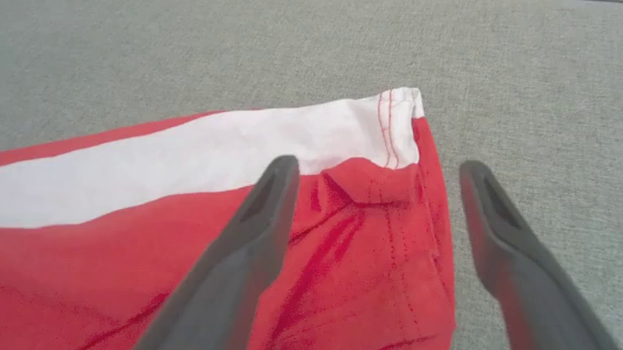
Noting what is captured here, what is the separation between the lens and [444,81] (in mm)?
212

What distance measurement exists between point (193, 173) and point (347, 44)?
0.12m

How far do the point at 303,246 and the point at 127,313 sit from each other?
0.216 ft

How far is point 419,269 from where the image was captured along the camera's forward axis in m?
0.15

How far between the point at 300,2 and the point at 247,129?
0.434ft

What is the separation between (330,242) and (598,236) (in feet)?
0.35

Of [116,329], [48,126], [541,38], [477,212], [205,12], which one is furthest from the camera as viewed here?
[205,12]

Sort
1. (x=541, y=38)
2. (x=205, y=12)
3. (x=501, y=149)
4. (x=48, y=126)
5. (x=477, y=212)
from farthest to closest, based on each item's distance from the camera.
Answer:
(x=205, y=12) > (x=48, y=126) > (x=541, y=38) > (x=501, y=149) > (x=477, y=212)

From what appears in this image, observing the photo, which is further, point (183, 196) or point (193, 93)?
point (193, 93)

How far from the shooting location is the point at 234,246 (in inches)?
3.23

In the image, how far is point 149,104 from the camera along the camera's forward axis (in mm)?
244

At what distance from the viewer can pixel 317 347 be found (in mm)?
139

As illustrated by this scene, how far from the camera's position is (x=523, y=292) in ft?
0.23

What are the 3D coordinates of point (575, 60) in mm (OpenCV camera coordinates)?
(144, -62, 204)

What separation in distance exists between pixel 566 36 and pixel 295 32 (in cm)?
16.5

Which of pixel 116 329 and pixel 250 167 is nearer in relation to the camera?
pixel 116 329

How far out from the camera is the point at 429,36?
0.24 meters

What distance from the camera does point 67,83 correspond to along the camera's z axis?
0.27 meters

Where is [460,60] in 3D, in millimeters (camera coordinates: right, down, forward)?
(84, -64, 219)

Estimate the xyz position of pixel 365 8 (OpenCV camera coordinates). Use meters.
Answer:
(0.036, -0.112, 0.264)

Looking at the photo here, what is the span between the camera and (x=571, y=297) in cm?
6.6

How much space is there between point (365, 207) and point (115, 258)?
0.10 meters

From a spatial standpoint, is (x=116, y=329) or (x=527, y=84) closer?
(x=116, y=329)
